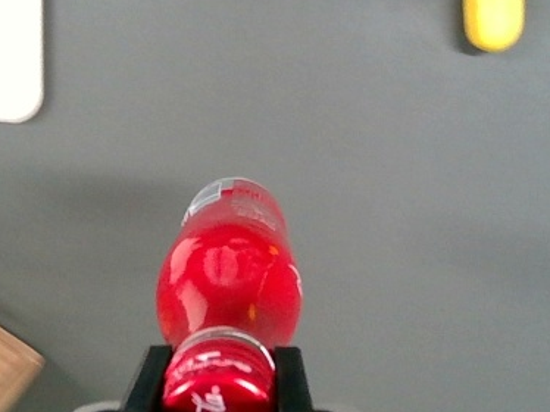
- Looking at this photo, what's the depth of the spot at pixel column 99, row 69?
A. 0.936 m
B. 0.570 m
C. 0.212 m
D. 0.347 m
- B.
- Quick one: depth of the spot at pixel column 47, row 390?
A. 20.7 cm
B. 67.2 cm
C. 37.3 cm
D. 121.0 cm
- B.
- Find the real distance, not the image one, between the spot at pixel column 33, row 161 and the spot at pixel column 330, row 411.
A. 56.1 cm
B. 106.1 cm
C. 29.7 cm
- A.
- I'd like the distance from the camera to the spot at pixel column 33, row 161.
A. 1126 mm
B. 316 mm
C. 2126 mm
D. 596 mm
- D.
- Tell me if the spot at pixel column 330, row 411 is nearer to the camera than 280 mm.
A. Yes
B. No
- A.
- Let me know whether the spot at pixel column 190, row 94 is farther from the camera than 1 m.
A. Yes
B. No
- B.
